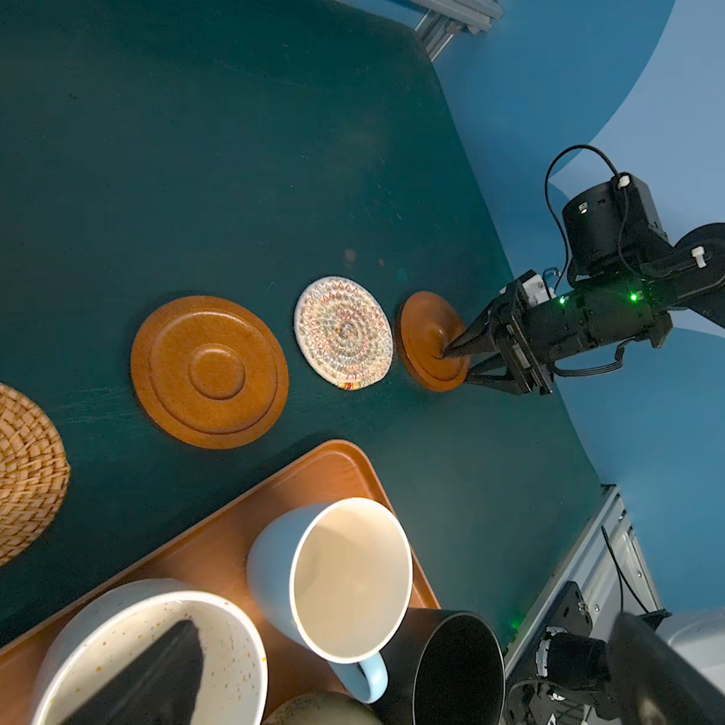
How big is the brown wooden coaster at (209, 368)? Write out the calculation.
Real size ~ 10.3 cm
Opposite edges: (157, 424), (260, 321)
Size in pixels = sqrt((260 - 157)**2 + (424 - 321)**2) = 146 px
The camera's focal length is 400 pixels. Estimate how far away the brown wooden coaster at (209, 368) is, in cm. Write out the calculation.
Distance from the camera = focal length * real size / size in pixels = 400 * 10.3 / 146 = 28.2 cm
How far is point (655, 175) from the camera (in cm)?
49.3
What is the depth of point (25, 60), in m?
0.267
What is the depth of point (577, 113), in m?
0.517
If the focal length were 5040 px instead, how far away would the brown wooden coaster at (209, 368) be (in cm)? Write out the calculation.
Distance from the camera = focal length * real size / size in pixels = 5040 * 10.3 / 146 = 355.6 cm
